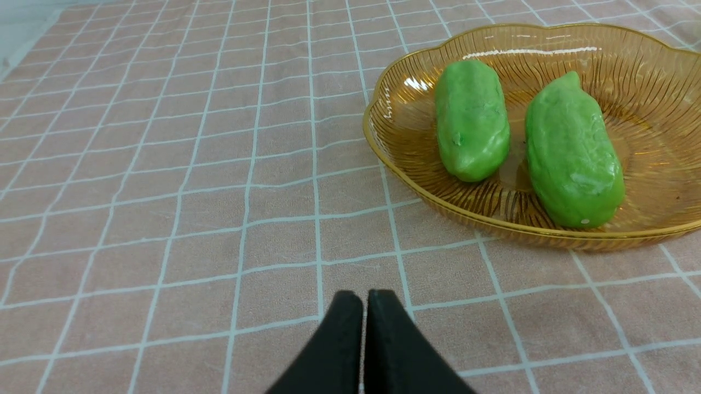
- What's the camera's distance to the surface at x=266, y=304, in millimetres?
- around 264 millimeters
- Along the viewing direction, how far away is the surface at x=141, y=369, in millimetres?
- around 242 millimeters
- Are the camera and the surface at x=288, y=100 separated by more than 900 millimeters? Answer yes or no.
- no
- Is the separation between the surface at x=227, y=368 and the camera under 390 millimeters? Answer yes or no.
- yes
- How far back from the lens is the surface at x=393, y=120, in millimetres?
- around 349 millimeters
